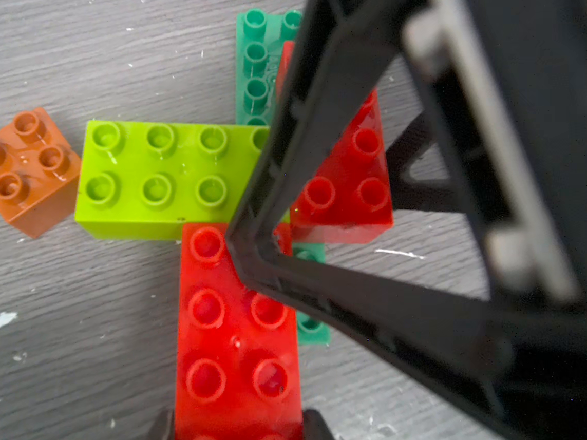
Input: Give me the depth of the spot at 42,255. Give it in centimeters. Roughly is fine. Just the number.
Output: 12
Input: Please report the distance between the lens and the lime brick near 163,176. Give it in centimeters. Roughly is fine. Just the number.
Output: 10
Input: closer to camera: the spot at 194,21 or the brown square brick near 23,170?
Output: brown square brick near 23,170
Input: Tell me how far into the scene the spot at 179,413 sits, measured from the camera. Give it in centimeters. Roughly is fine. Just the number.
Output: 8
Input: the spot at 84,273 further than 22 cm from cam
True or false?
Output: false
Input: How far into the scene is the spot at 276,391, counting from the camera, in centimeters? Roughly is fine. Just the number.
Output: 8
